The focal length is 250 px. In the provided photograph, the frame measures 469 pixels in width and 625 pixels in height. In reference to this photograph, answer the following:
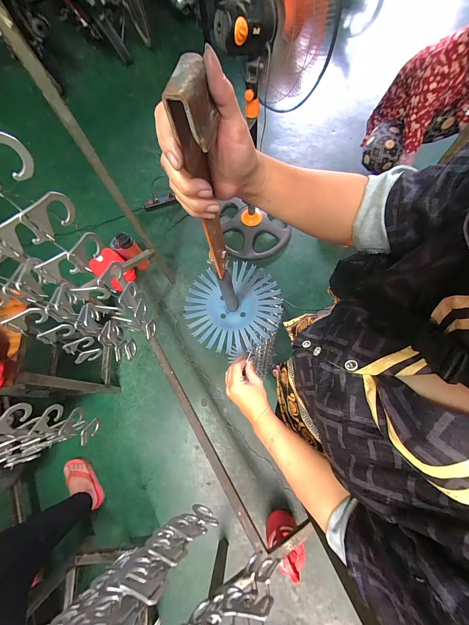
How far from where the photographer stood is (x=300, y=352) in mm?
424

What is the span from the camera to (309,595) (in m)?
1.02

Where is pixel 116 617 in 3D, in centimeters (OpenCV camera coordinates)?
(-9.5, 24.5, 21.0)

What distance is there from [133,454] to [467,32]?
2.55 meters

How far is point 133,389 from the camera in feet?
4.29

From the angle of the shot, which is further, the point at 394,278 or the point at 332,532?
the point at 332,532

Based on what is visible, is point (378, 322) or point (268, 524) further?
point (268, 524)

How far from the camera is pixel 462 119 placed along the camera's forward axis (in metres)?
1.50

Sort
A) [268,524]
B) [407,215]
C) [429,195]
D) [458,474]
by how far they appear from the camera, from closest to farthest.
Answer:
[458,474] → [429,195] → [407,215] → [268,524]

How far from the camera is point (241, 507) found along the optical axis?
826 millimetres

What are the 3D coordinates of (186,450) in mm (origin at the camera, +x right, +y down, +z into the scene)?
(-226, 649, 1205)

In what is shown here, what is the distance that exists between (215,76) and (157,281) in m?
1.41

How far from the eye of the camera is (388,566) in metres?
0.23

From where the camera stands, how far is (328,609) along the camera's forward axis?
1.00 meters

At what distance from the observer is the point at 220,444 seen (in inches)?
47.07

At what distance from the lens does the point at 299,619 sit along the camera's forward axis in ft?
3.28

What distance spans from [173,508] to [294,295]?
1199mm

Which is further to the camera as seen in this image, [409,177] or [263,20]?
[263,20]

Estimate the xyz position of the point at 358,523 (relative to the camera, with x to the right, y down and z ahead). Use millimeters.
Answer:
(137, 233, 288)

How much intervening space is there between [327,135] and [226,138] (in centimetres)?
228.8

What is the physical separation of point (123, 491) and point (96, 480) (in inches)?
5.44

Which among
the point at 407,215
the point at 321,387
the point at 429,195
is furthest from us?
the point at 321,387

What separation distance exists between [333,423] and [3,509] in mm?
1568
